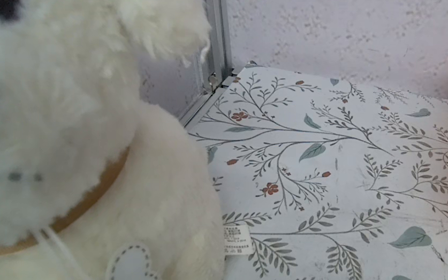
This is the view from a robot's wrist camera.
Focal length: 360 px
How far away does the spot at (334, 34) sit from the point where this was shot? Answer in a sentence.

Looking through the camera, the spot at (334, 34) is about 425 mm away.

Distance of the spot at (55, 37) from the lens? Answer in a sentence.

The estimated depth of the spot at (55, 37) from the camera is 115 mm.

Let me know the depth of the spot at (260, 93). Answer in a sentence.

The camera is separated from the spot at (260, 93) by 404 mm.

please estimate depth for the spot at (194, 30)
Answer in a sentence.

Along the camera's viewing axis, the spot at (194, 30) is 136 mm out.

Quick one: depth of the spot at (300, 162)? Answer in a sentence.

The spot at (300, 162) lies at roughly 308 mm from the camera.

How far does the camera sit from the spot at (2, 126)? Answer in a sentence.

The camera's distance to the spot at (2, 126) comes out to 103 mm.

Need depth of the spot at (300, 152) from the camera. Answer in a sentence.

From where the picture was taken, the spot at (300, 152) is about 318 mm away.

How far are the spot at (300, 162) and the spot at (334, 34) from each other? Answer in a sentence.

The spot at (300, 162) and the spot at (334, 34) are 190 mm apart.

